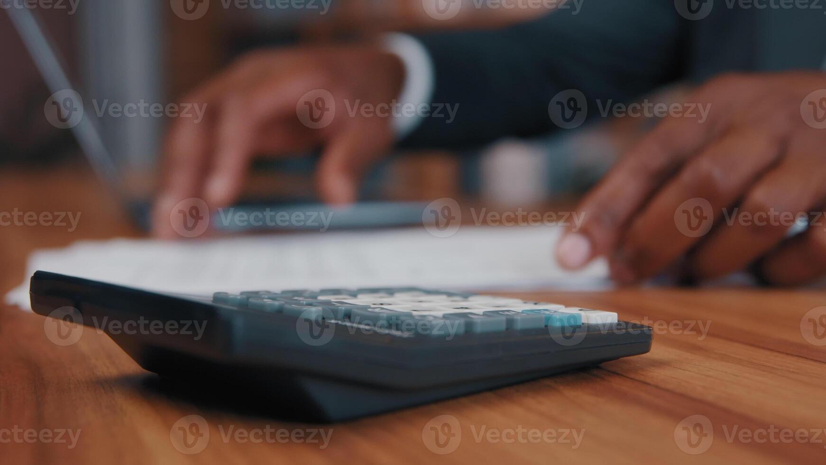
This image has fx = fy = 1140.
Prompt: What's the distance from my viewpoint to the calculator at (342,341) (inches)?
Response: Maybe 12.4 inches.

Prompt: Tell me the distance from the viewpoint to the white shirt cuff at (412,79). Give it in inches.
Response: About 31.6 inches from the camera.

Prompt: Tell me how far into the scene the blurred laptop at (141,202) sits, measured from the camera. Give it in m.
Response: 0.731 meters or so.

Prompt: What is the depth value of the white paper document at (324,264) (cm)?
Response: It's about 48.2 centimeters away.

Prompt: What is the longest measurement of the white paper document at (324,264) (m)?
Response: I'd guess 0.245 meters.

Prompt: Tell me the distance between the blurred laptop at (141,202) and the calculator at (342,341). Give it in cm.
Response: The distance is about 44.7 centimeters.

